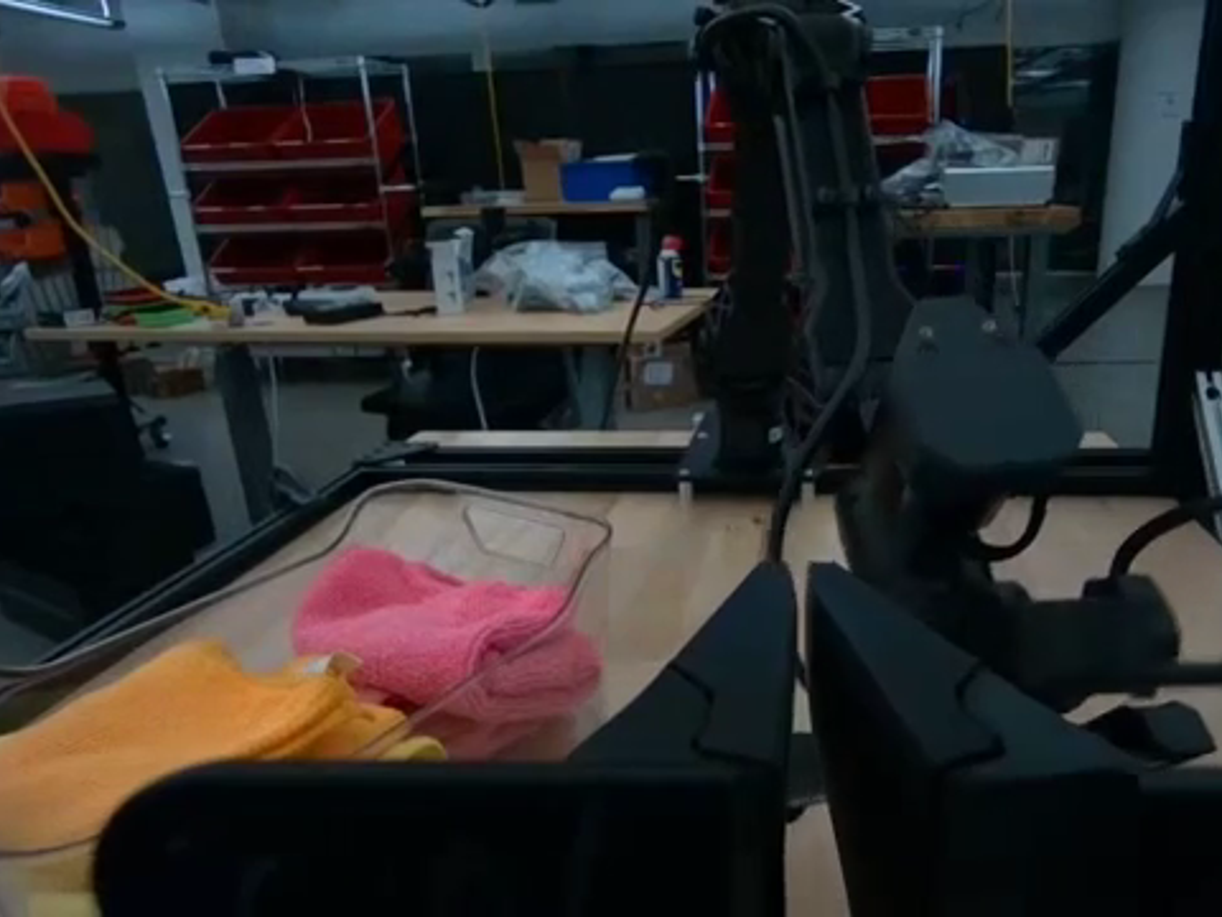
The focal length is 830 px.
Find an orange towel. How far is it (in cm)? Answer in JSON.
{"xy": [189, 711], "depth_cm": 29.1}
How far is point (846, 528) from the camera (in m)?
0.350
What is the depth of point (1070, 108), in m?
4.496
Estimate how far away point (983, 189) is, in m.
2.243
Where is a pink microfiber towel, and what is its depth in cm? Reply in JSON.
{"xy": [434, 627], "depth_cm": 37.5}
